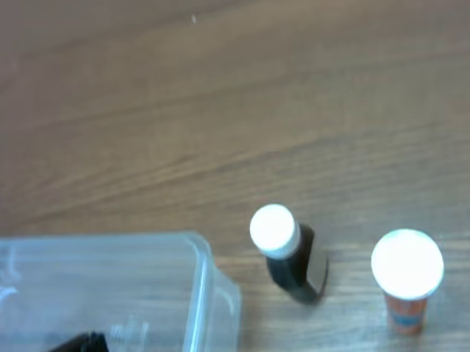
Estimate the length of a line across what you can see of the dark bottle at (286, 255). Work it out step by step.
Physical size ≈ 4.1 cm
Opposite edges: (267, 266), (315, 241)
Apparent size = √((315 − 267)² + (266 − 241)²) = 54 px
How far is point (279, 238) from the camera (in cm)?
24.7
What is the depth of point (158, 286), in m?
0.382
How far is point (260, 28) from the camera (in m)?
0.511
